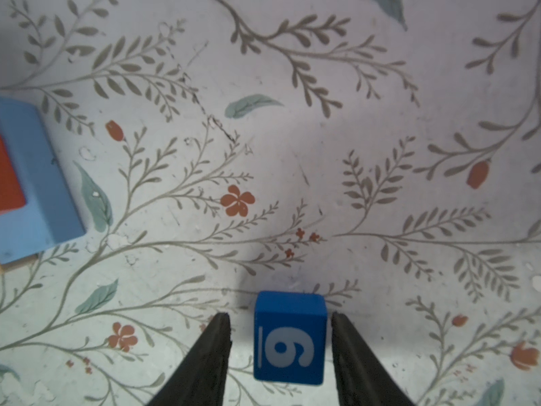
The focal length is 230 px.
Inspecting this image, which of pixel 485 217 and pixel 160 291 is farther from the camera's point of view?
pixel 160 291

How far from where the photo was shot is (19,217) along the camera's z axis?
9.8 cm

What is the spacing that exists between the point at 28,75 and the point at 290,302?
0.495ft

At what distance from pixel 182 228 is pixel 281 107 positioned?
0.07 metres

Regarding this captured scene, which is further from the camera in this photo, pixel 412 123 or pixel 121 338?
pixel 121 338

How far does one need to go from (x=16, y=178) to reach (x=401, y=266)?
16.3 cm

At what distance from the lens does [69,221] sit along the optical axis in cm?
10.6

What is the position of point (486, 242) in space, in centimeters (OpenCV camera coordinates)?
(9.2, 1.6, 9.3)

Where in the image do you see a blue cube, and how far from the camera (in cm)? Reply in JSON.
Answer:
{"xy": [288, 337], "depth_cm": 9.2}

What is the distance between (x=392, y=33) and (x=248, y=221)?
9.3 centimetres

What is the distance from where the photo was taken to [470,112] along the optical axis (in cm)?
8.7

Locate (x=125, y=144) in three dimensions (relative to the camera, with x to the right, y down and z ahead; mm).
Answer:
(-65, -25, 105)

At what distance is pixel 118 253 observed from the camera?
0.11 meters

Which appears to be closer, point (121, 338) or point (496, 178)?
point (496, 178)

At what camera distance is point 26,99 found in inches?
4.24

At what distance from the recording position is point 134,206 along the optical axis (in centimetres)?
10.9

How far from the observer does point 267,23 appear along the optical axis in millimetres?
92

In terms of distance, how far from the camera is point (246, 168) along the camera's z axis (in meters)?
0.10
